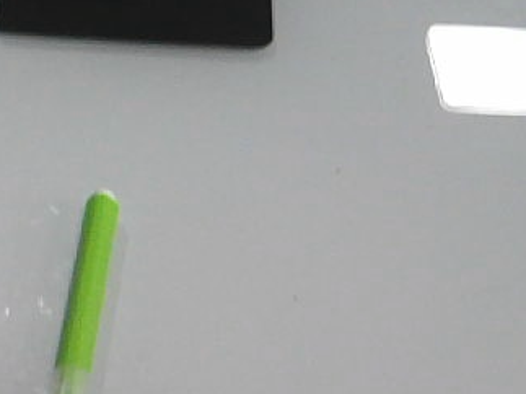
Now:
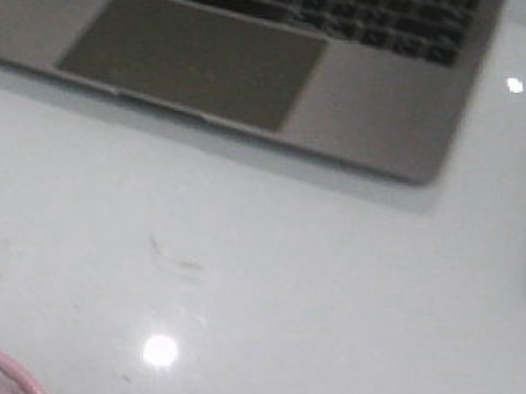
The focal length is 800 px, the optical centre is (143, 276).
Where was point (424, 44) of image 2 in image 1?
out of view
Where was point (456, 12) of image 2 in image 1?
out of view
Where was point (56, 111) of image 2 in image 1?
out of view
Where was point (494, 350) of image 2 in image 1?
out of view
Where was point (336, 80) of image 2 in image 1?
out of view
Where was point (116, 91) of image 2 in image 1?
out of view
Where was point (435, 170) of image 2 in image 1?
out of view
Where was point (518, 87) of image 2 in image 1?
out of view
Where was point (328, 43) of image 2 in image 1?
out of view
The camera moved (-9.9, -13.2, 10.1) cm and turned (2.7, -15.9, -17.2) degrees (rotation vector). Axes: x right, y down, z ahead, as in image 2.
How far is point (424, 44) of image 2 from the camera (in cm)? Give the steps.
In image 1: out of view, so can't triangulate
Depth ≈ 46.2 cm
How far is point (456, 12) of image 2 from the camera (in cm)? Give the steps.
In image 1: out of view, so can't triangulate
Depth ≈ 47.8 cm
